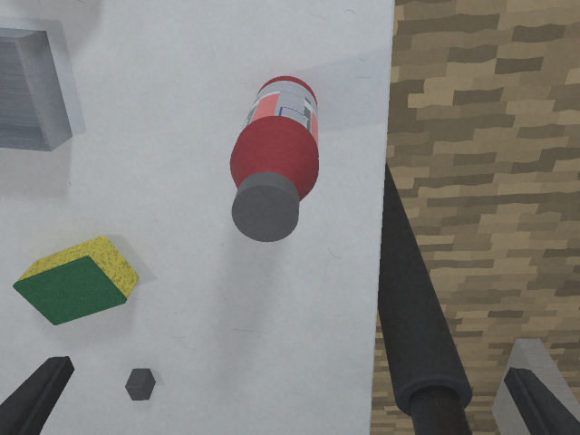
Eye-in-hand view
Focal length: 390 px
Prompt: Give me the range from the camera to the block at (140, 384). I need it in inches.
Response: The depth is 18.6 in.

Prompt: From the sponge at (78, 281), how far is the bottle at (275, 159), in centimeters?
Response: ~27.4 cm

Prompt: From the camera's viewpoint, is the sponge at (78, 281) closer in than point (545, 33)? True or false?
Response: True.

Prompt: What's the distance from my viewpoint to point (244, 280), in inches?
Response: Looks like 15.9 in.

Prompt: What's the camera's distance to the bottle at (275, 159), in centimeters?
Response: It's 18.5 cm away.

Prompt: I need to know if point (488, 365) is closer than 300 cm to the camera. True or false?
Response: True.

